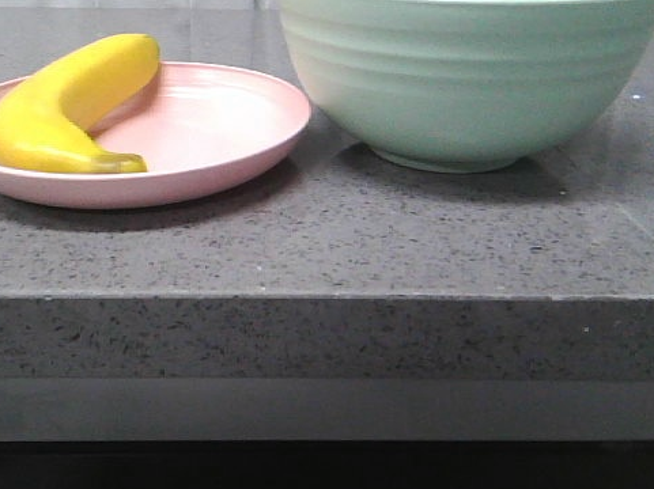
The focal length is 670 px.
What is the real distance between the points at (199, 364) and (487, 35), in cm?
17.5
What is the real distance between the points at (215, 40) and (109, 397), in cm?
62.4
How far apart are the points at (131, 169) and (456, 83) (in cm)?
14.3
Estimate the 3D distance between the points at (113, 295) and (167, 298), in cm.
2.1
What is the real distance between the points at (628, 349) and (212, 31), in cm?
67.8
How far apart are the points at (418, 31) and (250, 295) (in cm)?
12.8
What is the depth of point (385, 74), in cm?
29.5
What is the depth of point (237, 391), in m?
0.292
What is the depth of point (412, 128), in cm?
30.8
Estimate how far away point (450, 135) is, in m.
0.304
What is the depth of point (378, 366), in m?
0.262
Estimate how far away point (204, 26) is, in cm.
84.3
